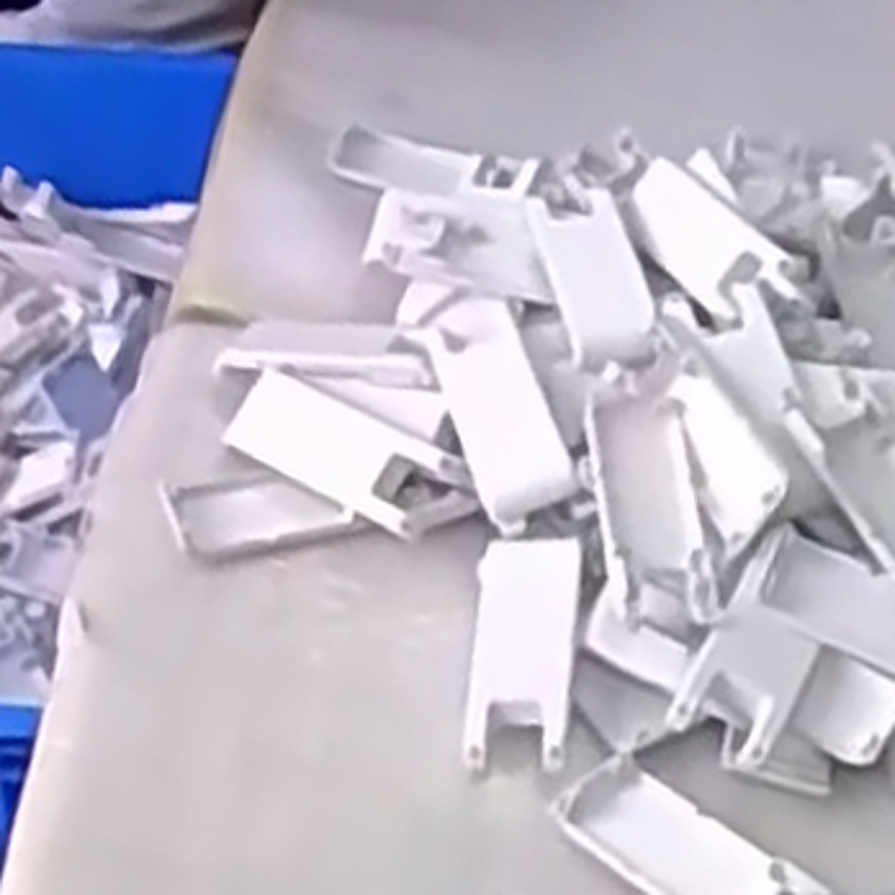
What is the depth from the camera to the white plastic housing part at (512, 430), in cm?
79.3
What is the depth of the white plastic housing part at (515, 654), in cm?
73.5
